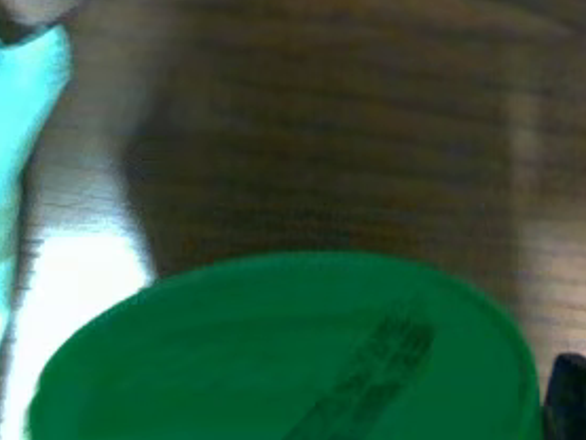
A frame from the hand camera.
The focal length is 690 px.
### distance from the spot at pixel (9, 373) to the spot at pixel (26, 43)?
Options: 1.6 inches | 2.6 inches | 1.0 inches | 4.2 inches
2.6 inches

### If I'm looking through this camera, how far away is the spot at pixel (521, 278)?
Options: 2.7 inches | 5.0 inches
5.0 inches

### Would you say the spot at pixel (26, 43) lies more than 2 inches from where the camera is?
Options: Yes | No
Yes

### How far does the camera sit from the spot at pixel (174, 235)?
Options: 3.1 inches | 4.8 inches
4.8 inches

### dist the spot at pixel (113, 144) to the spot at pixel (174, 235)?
0.8 inches

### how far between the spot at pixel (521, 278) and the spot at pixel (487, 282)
0.2 inches

